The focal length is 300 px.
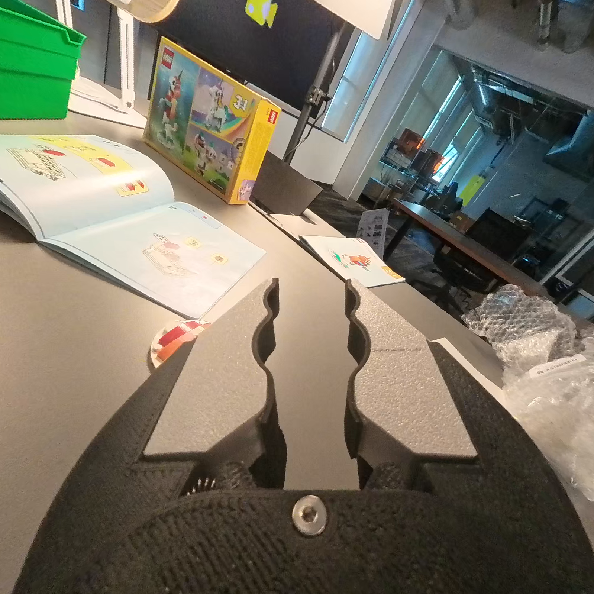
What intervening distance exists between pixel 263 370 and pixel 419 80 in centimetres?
587.2

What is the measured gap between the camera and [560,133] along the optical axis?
4753 mm

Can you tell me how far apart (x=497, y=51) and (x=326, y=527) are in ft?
18.333

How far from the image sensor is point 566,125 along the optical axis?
4620mm

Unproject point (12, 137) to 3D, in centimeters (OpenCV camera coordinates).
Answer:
(-24.0, -13.3, 27.5)

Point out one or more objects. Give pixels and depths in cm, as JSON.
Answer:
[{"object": "yellow set box", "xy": [211, 136], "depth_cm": 43.3}, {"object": "green bin", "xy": [10, 63], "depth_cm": 33.1}]

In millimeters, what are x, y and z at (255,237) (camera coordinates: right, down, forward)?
(-51, -73, 395)

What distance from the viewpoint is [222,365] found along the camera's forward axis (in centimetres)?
8.6

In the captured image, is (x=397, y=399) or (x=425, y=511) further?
(x=397, y=399)

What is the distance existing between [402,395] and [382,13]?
773 millimetres

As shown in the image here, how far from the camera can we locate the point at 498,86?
472.0 centimetres

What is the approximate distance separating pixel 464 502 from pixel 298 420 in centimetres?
15.2

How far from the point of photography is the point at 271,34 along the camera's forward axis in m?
1.585

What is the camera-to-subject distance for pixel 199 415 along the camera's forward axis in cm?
7.2

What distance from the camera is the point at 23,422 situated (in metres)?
0.136

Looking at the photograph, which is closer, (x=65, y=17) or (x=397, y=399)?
(x=397, y=399)

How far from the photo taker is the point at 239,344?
0.309 feet

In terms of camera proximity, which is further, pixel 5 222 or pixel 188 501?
pixel 5 222
